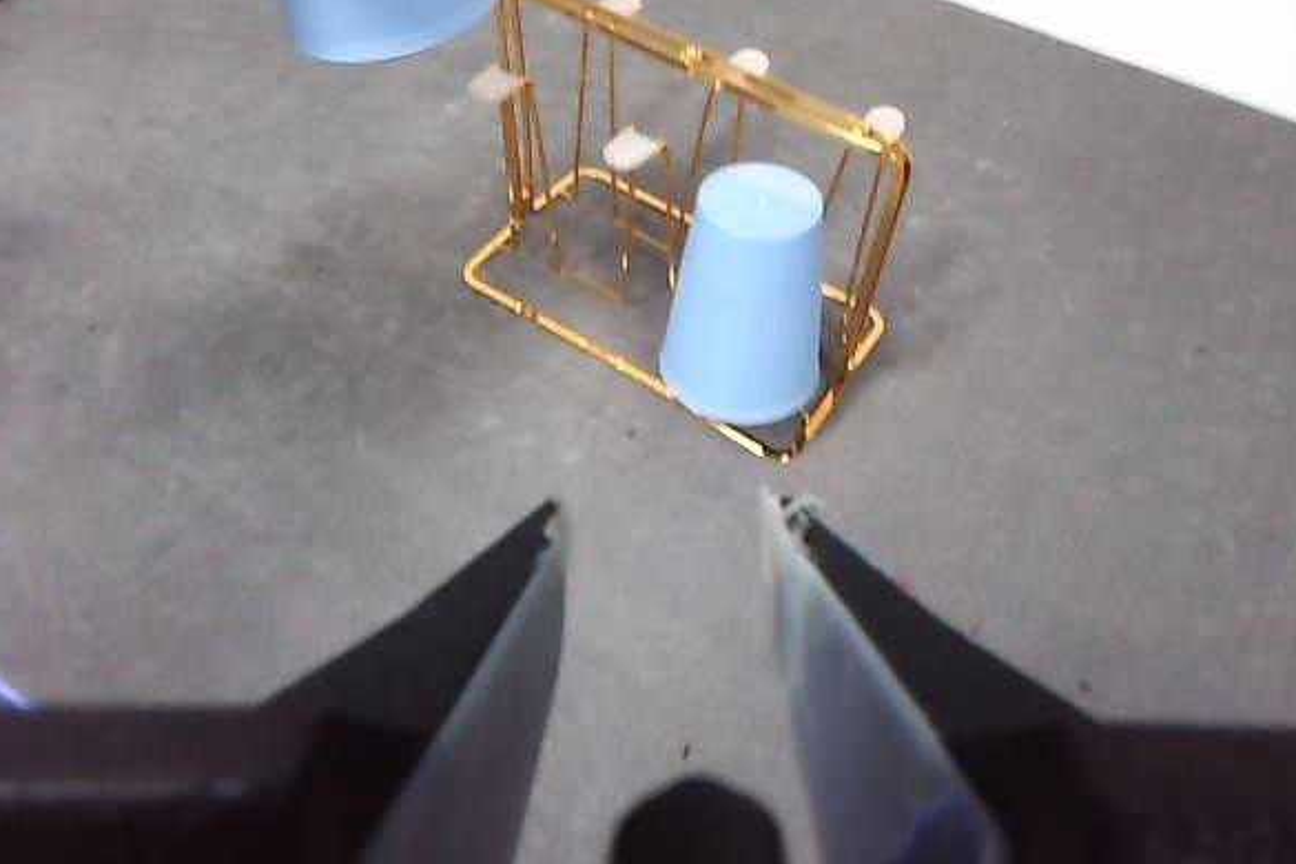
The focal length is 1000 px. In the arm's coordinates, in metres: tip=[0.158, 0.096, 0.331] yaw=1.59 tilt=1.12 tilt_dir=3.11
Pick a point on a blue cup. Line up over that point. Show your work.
Blue cup: at (738, 362)
Going straight down, the gripper lands: below the image
Offset right in the image ~ 0.050 m
Offset up in the image ~ 0.233 m
Image right, in the arm's axes = (cos(yaw), sin(yaw)) = (cos(1.59), sin(1.59)) = (-0.019, 1.000)
Image up, in the arm's axes = (-sin(yaw), cos(yaw)) = (-1.000, -0.019)
Move = offset right * image right + offset up * image up = 0.050 * (-0.019, 1.000) + 0.233 * (-1.000, -0.019) = (-0.234, 0.046) m
Goal = tip + move = (0.158, 0.096) + (-0.234, 0.046) = (-0.076, 0.142) m
Length of the move = sqrt((-0.234)**2 + 0.046**2) = 0.238 m
Lined up already (within 0.02 m)? 0.238 >= 0.02, so no
